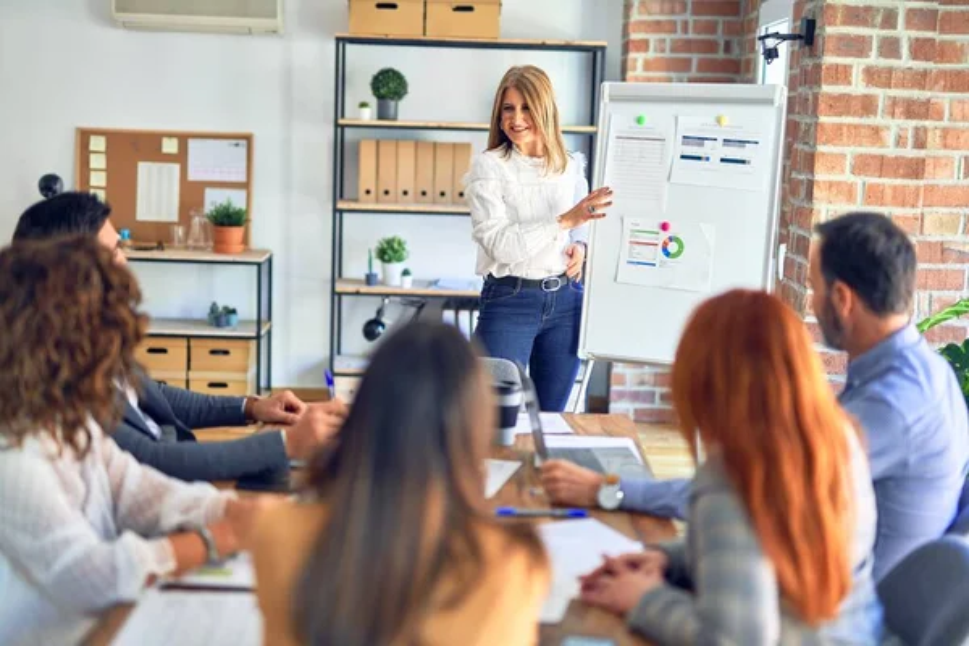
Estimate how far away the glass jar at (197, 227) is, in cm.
586.7
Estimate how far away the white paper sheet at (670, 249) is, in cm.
393.6
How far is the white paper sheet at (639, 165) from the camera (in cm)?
392.0
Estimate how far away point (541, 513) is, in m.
2.117
